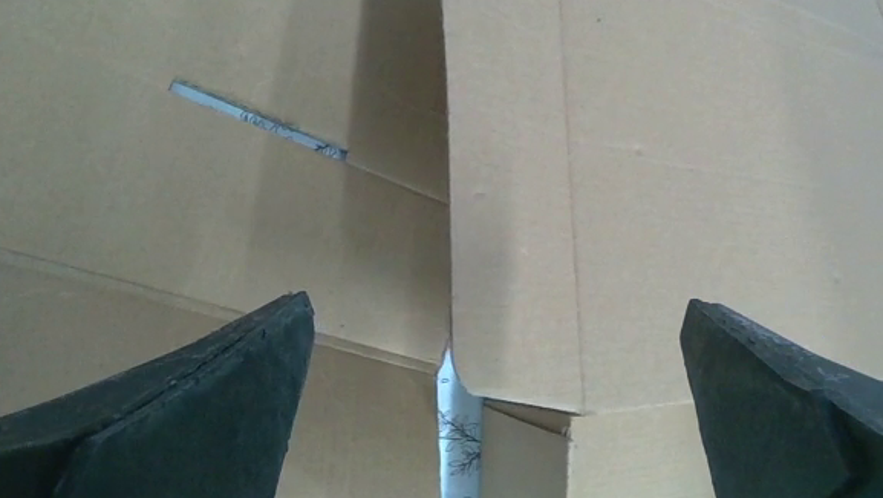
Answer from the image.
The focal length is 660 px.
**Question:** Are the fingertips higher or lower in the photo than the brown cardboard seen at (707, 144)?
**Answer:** lower

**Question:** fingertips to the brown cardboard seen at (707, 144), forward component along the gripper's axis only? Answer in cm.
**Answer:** 12.0 cm

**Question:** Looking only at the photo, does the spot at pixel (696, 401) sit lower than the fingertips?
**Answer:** yes

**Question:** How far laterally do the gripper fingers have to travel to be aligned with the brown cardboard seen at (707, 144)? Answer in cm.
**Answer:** 8.4 cm to the right

